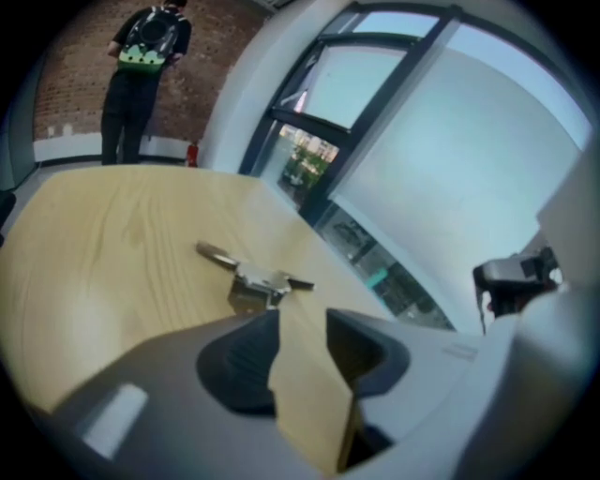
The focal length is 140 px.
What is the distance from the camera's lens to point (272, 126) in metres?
1.10

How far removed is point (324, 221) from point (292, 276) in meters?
0.71

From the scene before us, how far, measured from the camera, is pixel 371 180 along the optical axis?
0.65 m

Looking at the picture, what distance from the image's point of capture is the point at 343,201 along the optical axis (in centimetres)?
75.1

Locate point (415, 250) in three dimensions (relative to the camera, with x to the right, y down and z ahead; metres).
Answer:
(0.529, 0.056, 0.545)

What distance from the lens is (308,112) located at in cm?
94.8

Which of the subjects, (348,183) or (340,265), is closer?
(340,265)

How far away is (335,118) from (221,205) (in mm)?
1012

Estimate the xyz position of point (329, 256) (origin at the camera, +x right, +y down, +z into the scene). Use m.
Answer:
(0.067, 0.041, 0.324)

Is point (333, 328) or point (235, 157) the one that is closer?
point (333, 328)

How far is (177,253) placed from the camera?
5.78 inches

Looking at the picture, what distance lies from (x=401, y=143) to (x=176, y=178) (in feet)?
2.89

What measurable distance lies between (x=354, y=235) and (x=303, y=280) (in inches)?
25.19

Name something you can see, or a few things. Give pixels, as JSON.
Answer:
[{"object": "person", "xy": [145, 56]}]

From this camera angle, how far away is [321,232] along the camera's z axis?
0.92 m

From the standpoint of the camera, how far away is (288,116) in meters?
0.87

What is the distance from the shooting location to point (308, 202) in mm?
756
